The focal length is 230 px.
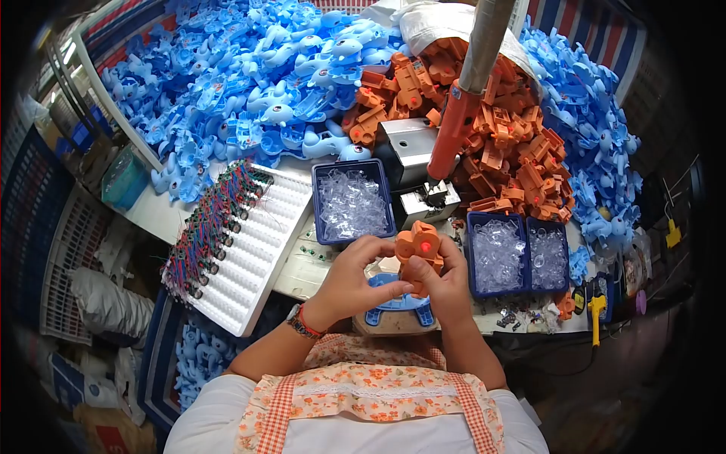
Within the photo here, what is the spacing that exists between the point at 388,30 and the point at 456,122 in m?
0.539

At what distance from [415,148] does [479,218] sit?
0.621 ft

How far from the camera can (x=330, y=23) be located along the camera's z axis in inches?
17.60

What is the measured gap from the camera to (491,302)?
1.287 ft

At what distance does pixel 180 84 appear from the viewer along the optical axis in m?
0.609

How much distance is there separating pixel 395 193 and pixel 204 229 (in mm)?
391

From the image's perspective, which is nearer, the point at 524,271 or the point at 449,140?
the point at 449,140

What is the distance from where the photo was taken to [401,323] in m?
0.353

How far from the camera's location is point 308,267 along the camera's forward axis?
17.40 inches

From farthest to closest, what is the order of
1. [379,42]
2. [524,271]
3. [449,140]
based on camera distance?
[379,42]
[524,271]
[449,140]

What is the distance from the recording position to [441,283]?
23.9 cm

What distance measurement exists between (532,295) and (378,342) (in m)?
0.372

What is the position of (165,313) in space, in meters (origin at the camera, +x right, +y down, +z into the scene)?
(-0.766, 0.393, 0.671)

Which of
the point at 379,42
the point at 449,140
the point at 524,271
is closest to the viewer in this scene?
the point at 449,140

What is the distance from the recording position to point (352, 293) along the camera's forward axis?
10.21 inches

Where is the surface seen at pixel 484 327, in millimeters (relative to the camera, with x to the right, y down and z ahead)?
(268, 216, 371)

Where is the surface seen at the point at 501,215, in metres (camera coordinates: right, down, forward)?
(0.313, -0.007, 0.410)

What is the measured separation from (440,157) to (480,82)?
132 millimetres

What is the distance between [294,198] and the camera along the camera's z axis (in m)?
0.489

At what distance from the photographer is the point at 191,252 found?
389 millimetres

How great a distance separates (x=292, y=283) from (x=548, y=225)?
0.588m

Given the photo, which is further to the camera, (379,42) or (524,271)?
(379,42)
